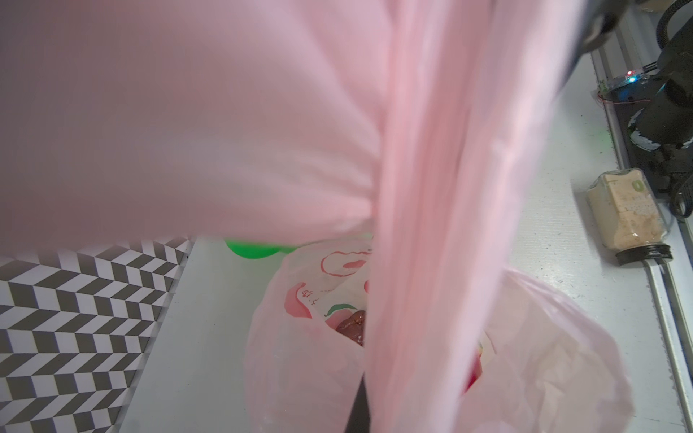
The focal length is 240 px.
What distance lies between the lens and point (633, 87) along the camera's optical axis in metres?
0.360

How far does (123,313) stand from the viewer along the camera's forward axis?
40.4 cm

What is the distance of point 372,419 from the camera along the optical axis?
0.064 meters

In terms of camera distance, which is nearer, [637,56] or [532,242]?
[532,242]

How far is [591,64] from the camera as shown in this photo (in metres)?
0.409

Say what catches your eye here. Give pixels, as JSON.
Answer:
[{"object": "green basket", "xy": [255, 249]}, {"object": "plastic bag", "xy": [231, 123]}, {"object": "fake fruits", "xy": [352, 323]}]

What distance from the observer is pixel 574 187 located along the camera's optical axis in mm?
342

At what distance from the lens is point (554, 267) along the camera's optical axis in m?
0.311

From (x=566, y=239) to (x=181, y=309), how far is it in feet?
2.017

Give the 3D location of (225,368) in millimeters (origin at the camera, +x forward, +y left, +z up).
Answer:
(370, 227, -188)

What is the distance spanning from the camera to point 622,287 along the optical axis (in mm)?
287

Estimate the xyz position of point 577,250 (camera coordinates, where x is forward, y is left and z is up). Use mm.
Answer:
(312, -261, -14)

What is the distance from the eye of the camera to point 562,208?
0.335m

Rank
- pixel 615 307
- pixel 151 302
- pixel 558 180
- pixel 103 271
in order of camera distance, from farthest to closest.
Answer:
pixel 151 302 → pixel 103 271 → pixel 558 180 → pixel 615 307

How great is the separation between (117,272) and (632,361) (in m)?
0.716

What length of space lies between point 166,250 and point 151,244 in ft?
0.092

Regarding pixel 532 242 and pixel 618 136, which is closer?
pixel 532 242

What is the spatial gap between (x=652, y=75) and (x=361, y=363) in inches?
21.33
